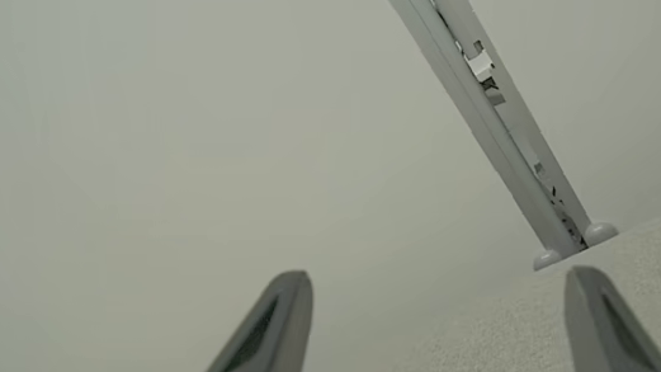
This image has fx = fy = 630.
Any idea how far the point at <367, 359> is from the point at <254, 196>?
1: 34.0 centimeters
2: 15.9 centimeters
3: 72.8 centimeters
1

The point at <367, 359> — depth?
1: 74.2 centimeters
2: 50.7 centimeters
2

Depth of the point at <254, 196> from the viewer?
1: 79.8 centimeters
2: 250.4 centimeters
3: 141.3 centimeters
1

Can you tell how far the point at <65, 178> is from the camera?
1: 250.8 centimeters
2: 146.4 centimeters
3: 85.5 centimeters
3

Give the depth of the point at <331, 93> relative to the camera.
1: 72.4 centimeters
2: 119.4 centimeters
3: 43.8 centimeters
1

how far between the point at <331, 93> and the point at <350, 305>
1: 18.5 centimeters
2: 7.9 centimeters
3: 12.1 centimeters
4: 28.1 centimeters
4

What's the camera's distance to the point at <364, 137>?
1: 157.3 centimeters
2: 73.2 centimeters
2

